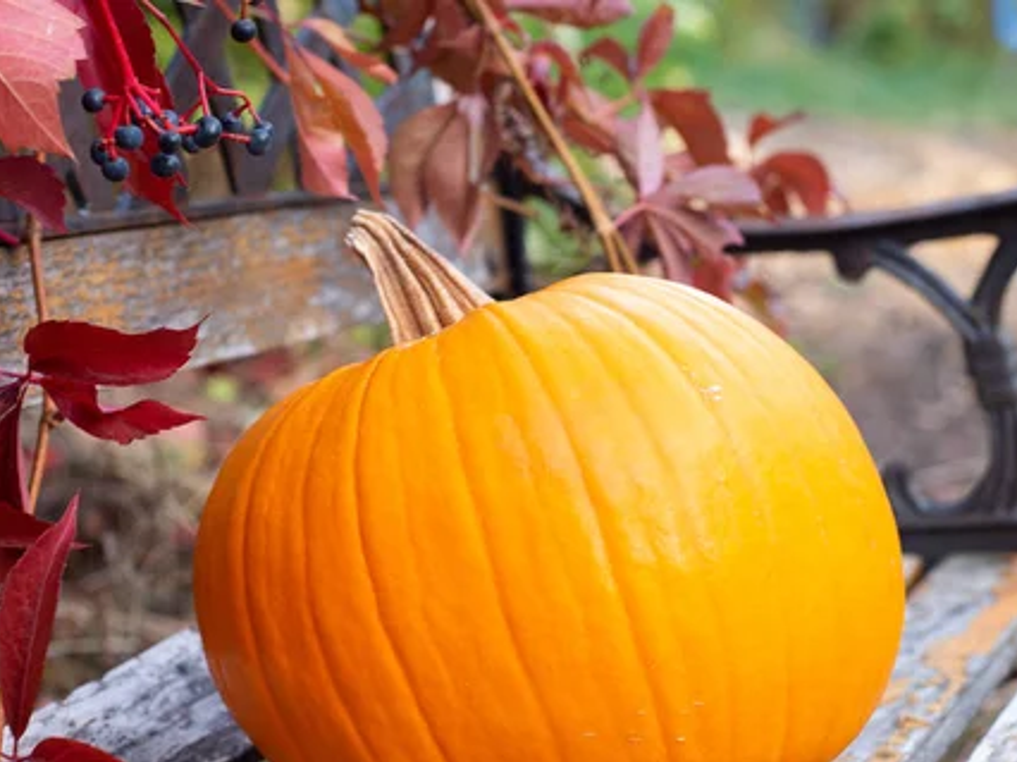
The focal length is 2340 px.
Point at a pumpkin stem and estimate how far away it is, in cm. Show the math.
Position in the image: (411, 278)
Edges: (354, 216), (454, 323)
Apparent span = √((454 - 354)² + (323 - 216)²) = 146 px
Real span ≈ 6.1 cm
Depth = focal length · real span / apparent span = 2340 · 6.1 / 146 = 97.8 cm
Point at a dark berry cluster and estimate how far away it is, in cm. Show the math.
Position in the image: (168, 127)
Edges: (91, 144), (270, 123)
Apparent span = √((270 - 91)² + (144 - 123)²) = 180 px
Real span ≈ 6.8 cm
Depth = focal length · real span / apparent span = 2340 · 6.8 / 180 = 88.4 cm
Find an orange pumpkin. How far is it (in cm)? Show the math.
Position in the image: (550, 569)
Edges: (196, 593), (898, 545)
Apparent span = √((898 - 196)² + (593 - 545)²) = 704 px
Real span ≈ 27.3 cm
Depth = focal length · real span / apparent span = 2340 · 27.3 / 704 = 90.7 cm
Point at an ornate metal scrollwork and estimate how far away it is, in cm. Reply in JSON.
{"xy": [977, 318], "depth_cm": 135.6}
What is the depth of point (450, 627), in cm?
88.8
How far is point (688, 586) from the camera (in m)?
0.892
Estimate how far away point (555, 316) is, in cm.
93.6
